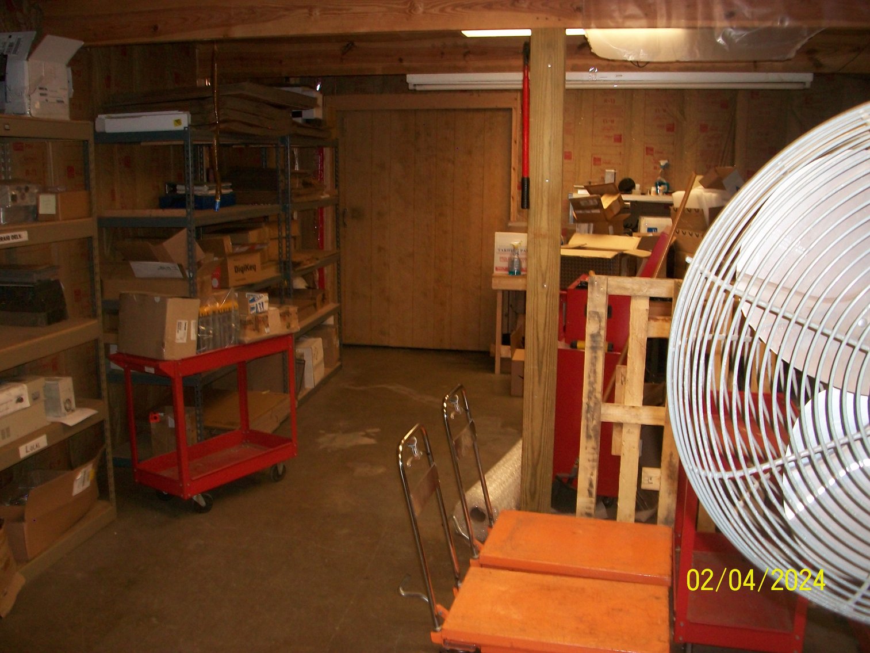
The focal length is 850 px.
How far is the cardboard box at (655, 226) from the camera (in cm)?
595.1
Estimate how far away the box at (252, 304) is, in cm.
437.5
